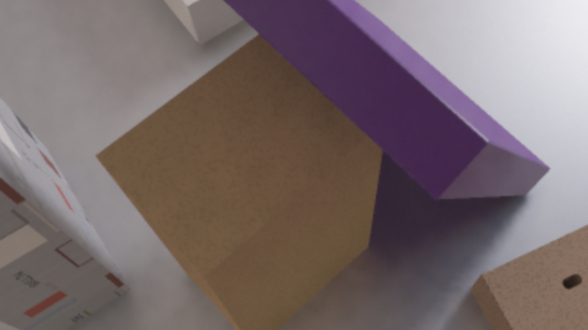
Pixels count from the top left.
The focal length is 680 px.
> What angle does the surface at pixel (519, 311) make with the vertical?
roughly 90 degrees
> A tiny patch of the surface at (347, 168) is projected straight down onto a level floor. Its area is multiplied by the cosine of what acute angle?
roughly 90 degrees
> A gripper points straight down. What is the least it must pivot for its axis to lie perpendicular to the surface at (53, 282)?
roughly 90 degrees
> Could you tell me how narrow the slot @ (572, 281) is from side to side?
roughly 0.5 centimeters
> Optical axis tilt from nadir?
roughly 24 degrees
